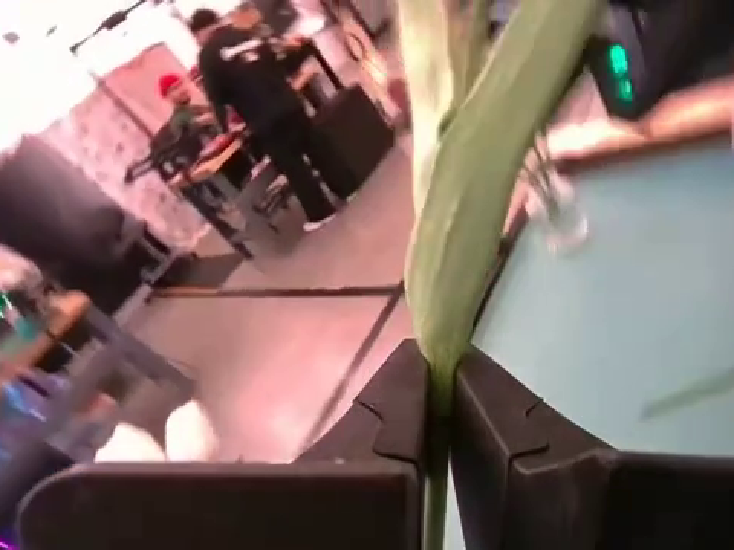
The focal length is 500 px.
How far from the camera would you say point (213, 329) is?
371.5cm

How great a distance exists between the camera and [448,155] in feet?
0.295

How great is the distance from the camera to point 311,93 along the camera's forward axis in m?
4.129

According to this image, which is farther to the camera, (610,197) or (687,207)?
(610,197)

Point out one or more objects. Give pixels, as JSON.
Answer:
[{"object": "stem", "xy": [436, 401]}]

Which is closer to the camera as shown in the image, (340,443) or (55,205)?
(340,443)

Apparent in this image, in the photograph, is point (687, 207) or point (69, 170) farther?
point (69, 170)

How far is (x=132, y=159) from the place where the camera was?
428.8 cm

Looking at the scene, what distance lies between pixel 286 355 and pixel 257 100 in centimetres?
178.7

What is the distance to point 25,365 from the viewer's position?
2.606m

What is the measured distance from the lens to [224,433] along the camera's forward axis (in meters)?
2.651

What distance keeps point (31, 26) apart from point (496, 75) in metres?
4.829

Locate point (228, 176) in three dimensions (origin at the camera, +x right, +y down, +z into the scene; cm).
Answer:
(-101.5, -72.6, 370.2)

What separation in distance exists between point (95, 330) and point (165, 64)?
232.9 centimetres

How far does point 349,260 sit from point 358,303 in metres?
0.512

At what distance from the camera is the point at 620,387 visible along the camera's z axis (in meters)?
0.502

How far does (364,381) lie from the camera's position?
7.370 feet

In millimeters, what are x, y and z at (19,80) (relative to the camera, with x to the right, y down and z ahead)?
(-2617, -1469, 3831)
